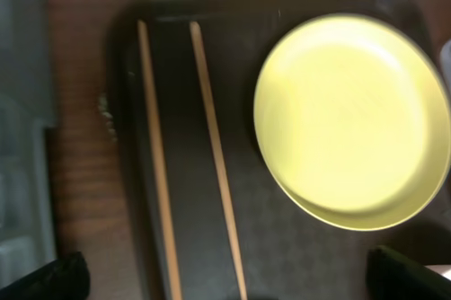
1. Measure how far the thin wooden chopstick at <196, 30> is from the gripper's fingertips. Round it.
21cm
